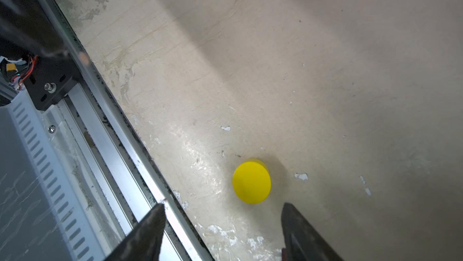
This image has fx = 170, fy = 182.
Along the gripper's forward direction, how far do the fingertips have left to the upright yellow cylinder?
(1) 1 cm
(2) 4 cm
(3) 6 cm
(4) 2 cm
(2)
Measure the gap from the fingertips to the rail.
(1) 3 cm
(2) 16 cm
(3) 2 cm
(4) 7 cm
(2)
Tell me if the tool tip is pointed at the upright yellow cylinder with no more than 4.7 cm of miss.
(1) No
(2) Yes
(2)
